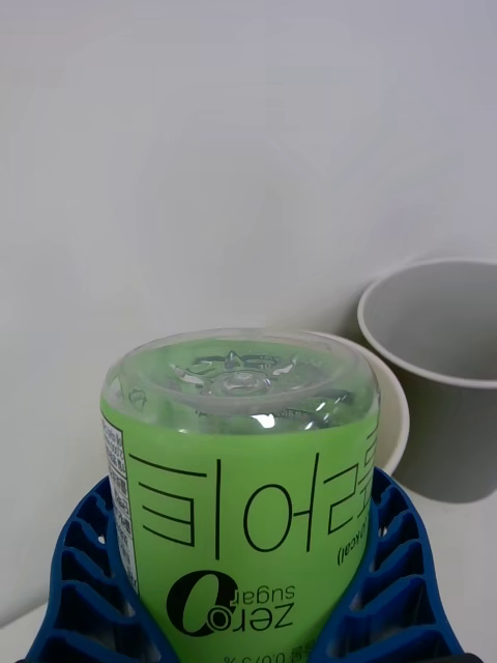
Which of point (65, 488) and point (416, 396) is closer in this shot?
point (416, 396)

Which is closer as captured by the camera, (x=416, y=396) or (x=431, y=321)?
(x=416, y=396)

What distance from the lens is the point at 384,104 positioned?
369 mm

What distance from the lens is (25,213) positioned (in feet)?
0.950

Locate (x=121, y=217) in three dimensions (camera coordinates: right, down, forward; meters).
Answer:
(-0.098, -0.092, 0.318)

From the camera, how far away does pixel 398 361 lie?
379mm

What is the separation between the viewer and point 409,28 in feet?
1.142

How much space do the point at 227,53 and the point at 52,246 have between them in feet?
0.643

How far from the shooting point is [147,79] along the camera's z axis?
286 mm

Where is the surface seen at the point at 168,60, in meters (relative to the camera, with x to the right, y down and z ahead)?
(-0.056, -0.195, 0.288)

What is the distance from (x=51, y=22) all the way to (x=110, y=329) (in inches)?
8.63

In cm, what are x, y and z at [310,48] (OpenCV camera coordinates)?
(5.1, -23.1, 32.7)

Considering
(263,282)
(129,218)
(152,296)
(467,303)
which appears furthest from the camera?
(467,303)

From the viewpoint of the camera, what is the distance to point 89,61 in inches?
10.53

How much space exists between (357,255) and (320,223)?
6.6cm

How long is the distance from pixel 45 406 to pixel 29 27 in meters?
0.287

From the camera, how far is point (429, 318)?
1.578ft

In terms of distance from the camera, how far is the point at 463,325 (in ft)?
1.556

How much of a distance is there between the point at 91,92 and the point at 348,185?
0.771ft

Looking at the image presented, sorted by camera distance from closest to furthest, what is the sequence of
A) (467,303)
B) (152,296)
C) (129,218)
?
1. (129,218)
2. (152,296)
3. (467,303)

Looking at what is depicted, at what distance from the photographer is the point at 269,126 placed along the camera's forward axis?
33.6 cm

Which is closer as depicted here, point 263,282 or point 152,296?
point 152,296

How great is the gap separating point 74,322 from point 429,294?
1.243ft
